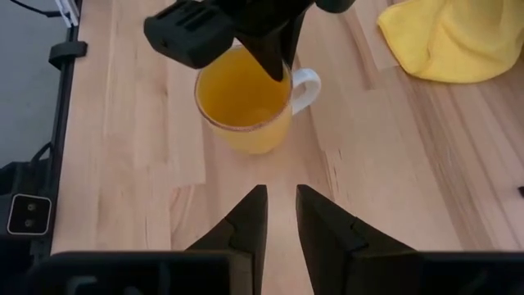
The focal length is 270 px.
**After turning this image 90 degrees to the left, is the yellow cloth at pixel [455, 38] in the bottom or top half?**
top

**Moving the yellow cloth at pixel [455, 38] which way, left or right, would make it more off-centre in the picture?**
right

